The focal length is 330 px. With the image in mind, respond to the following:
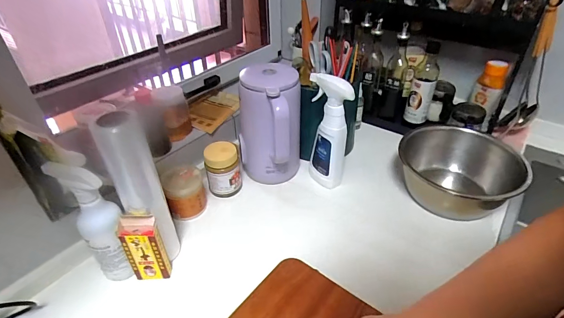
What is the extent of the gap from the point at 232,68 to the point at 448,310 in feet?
2.636

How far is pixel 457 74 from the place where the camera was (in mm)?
1050

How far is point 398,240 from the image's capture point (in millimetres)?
697

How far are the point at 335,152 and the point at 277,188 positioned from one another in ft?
0.579

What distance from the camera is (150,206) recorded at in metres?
0.574

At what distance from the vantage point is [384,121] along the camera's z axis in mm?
985

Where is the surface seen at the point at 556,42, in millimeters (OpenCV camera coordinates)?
(685, -291, 831)

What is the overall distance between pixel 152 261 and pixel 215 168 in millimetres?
229

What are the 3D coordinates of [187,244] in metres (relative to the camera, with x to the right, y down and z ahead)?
(-0.196, 0.176, 0.689)

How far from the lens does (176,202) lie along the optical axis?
695mm

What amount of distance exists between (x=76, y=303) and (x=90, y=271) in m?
0.056

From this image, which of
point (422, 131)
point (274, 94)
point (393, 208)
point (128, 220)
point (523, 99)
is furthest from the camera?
point (523, 99)

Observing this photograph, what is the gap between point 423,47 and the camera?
0.977 metres

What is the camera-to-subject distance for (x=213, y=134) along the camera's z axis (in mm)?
829

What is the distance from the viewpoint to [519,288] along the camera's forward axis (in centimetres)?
34.3

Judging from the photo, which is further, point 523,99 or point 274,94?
point 523,99

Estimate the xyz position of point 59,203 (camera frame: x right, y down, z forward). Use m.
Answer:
(-0.382, 0.076, 0.572)

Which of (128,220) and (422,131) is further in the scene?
(422,131)

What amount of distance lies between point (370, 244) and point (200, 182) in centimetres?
38.3

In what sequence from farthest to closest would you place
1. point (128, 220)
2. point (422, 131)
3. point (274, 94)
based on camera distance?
point (422, 131), point (274, 94), point (128, 220)

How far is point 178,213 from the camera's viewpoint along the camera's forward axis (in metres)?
0.712

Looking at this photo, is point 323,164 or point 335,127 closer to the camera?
point 335,127

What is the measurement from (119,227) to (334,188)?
0.459m
